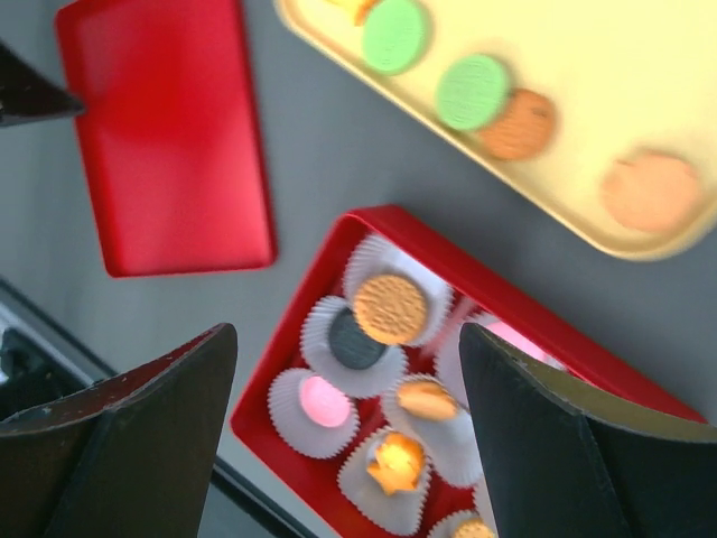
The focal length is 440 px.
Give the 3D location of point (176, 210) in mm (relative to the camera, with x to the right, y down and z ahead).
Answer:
(-163, -56, 392)

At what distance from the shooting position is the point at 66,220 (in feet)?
1.51

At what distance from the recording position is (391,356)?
0.31 m

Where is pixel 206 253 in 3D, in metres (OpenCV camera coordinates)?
(-0.134, -0.017, 0.387)

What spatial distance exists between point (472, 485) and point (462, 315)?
118 millimetres

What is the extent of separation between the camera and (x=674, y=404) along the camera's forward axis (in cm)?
24.8

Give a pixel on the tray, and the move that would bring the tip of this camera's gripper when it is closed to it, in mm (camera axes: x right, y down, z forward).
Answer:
(594, 67), offset (135, -134, 92)

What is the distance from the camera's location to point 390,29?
275 mm

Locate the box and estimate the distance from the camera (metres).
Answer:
(361, 222), 0.277 metres

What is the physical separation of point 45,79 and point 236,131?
0.19m

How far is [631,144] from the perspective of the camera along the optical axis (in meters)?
0.24

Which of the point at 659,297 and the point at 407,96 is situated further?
the point at 407,96

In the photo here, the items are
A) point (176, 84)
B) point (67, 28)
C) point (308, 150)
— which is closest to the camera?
point (308, 150)

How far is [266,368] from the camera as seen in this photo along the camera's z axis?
1.042 feet

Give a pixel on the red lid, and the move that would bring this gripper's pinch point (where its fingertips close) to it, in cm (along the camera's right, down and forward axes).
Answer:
(169,135), offset (-16.0, -14.0, 23.0)

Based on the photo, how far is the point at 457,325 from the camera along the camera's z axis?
0.28m

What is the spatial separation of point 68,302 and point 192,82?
0.971 feet

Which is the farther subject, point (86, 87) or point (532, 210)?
point (86, 87)

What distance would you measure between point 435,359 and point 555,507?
217 mm

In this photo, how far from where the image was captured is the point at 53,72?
0.43 m
